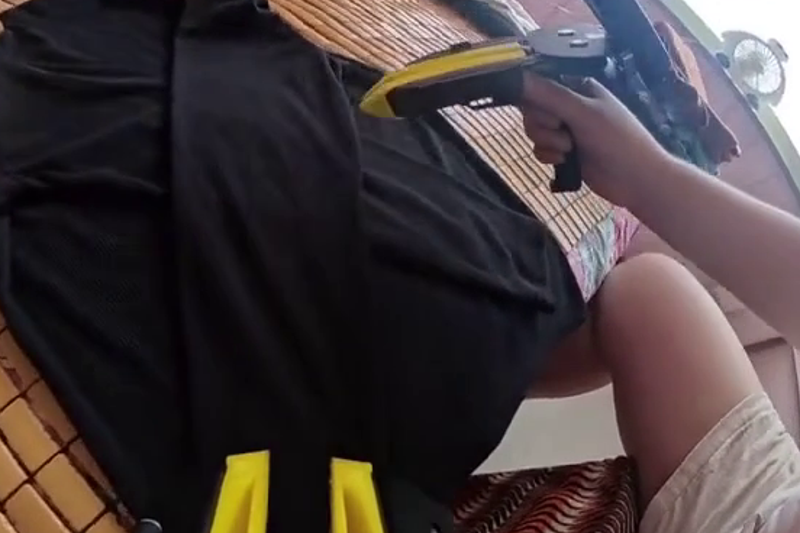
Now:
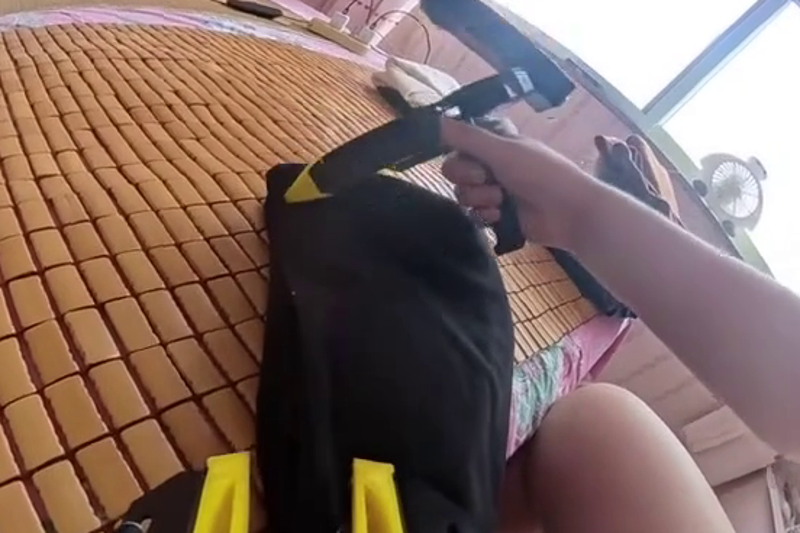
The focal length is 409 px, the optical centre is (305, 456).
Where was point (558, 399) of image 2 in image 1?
[613, 265]
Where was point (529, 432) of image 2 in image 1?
[594, 291]
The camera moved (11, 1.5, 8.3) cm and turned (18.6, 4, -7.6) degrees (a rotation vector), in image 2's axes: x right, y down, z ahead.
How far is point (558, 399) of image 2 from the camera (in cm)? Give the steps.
In image 1: (613, 265)
Lens distortion: too large to triangulate
Estimated depth ≈ 41.1 cm
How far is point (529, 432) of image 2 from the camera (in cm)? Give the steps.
In image 1: (594, 291)
Lens distortion: too large to triangulate
Estimated depth ≈ 38.4 cm
